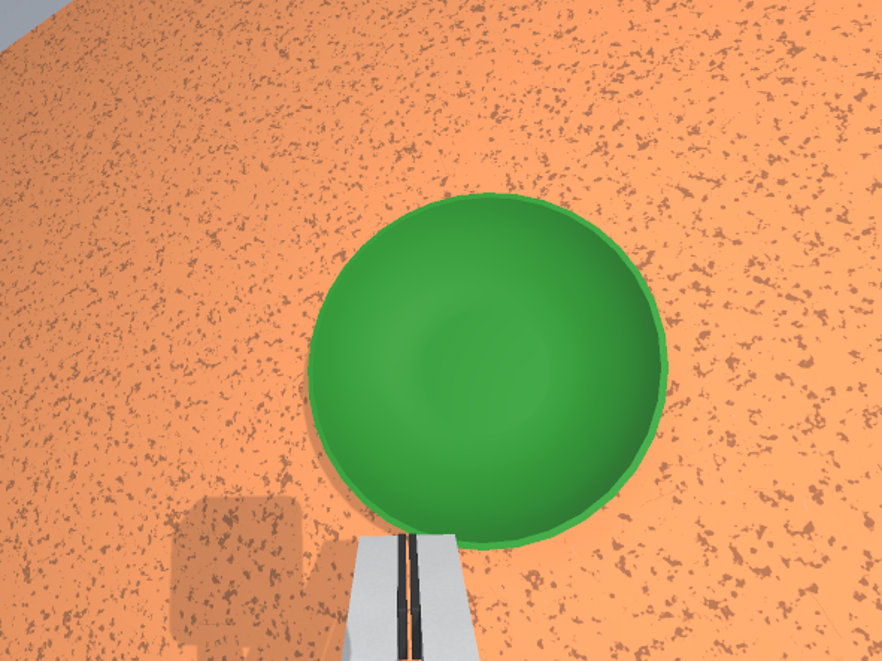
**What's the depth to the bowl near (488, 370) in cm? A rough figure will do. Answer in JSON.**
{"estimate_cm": 29}

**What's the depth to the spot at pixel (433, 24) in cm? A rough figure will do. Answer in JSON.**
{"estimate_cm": 39}

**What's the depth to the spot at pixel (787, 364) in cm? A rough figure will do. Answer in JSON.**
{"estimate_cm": 25}

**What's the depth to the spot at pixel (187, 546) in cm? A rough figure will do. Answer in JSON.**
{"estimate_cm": 32}

